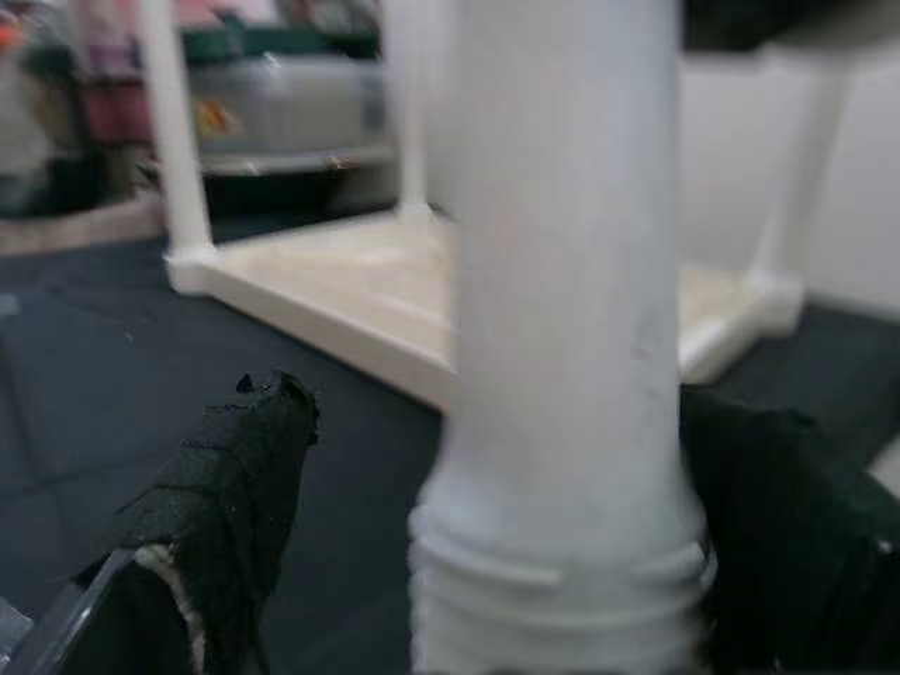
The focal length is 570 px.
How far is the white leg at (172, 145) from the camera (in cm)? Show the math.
Actual span ≈ 3.6 cm
Opposite edges: (157, 147), (194, 143)
Span in the image = sqrt((194 - 157)^2 + (147 - 143)^2) = 37 px
Depth = focal length * actual span / span in the image = 570 * 3.6 / 37 = 55.5 cm
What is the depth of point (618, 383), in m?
0.081
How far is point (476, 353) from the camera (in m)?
0.088
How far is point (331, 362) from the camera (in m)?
0.468
